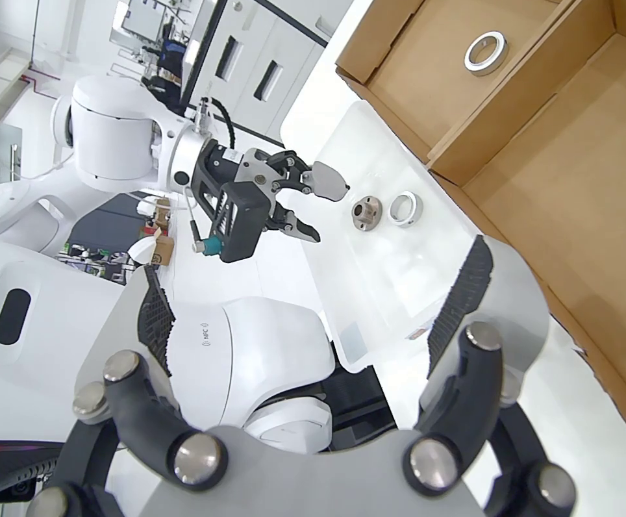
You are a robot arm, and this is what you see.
<question>Need depth of the surface at (403,414) from the camera. [mm]</question>
<answer>383 millimeters</answer>
<question>Of the surface at (192,39) and the surface at (15,80), which has the smaller depth?</question>
<answer>the surface at (192,39)</answer>
<question>Which is the more faraway one, the surface at (10,144) or the surface at (52,293)?</question>
<answer>the surface at (10,144)</answer>
